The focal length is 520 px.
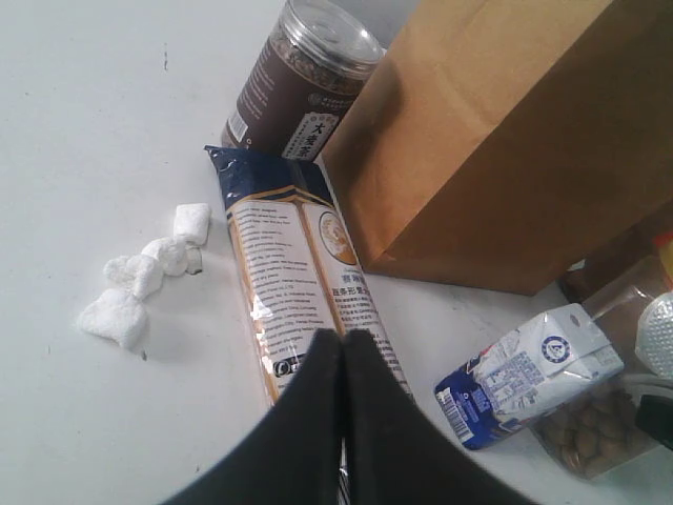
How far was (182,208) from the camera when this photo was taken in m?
0.32

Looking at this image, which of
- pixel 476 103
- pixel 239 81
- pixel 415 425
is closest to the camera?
pixel 415 425

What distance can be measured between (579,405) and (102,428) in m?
0.31

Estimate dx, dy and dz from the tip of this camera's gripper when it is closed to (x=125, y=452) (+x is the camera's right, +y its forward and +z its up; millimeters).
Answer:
(-93, 107, -65)

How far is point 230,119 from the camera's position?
38.9 cm

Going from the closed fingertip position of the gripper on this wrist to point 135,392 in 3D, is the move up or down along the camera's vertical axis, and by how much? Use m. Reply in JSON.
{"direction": "down", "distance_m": 0.045}

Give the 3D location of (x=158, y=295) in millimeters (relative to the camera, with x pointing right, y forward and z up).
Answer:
(-98, 285, -36)

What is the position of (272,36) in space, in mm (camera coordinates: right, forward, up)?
(-42, 348, 129)

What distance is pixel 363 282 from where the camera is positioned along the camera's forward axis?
337mm

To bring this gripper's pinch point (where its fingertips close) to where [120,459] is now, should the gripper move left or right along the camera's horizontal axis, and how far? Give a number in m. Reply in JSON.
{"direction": "left", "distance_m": 0.094}

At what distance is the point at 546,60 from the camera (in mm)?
262

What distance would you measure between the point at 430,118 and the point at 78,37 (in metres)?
0.28

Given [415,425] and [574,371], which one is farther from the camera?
[574,371]

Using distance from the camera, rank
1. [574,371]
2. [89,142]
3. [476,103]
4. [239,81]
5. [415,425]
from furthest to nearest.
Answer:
[239,81], [89,142], [476,103], [574,371], [415,425]

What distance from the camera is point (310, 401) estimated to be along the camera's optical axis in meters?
0.08

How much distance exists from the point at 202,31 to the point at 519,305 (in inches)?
15.71

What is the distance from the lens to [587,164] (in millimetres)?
327

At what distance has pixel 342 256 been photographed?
338 millimetres

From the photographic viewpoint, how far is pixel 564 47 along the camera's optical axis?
253 millimetres

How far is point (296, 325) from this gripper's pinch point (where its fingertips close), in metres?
0.17

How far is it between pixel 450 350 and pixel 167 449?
21.5 cm

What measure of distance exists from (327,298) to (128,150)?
0.546 feet

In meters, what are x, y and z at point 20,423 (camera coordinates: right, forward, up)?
(-0.129, 0.213, -0.079)

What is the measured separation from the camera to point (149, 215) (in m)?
0.32

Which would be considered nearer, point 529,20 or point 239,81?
point 529,20

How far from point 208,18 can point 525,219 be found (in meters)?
0.37

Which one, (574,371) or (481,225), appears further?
(481,225)
